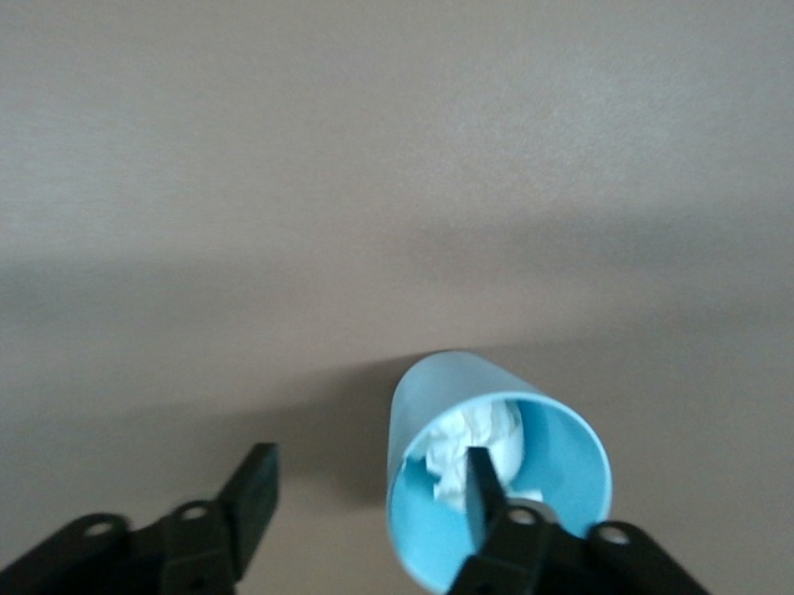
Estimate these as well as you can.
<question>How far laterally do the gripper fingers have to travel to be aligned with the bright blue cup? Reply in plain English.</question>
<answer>7.4 cm to the right.</answer>
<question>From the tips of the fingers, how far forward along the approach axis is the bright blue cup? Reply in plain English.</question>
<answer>Around 2.1 cm forward.</answer>
